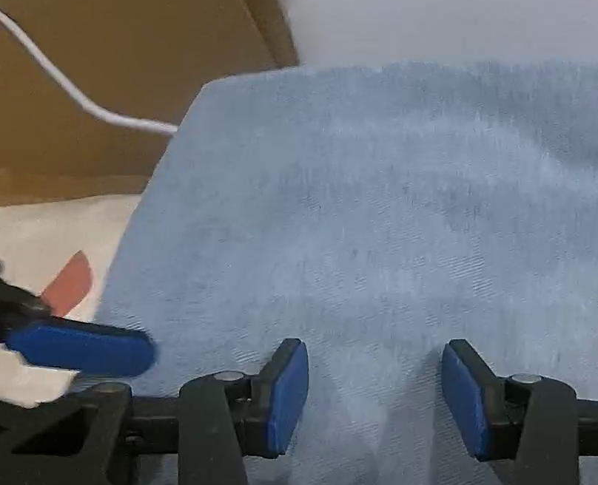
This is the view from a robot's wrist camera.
Q: For this image, is the surface at (204, 417) less than 100mm away from the camera?
A. No
B. Yes
A: B
Q: How far is the surface at (44, 448) away from the surface at (84, 66)?
A. 645mm
B. 378mm
C. 222mm
A: B
Q: How far is the surface at (55, 190) from where the picture was taken?
A. 582mm
B. 1022mm
C. 189mm
D. 332mm
A: A
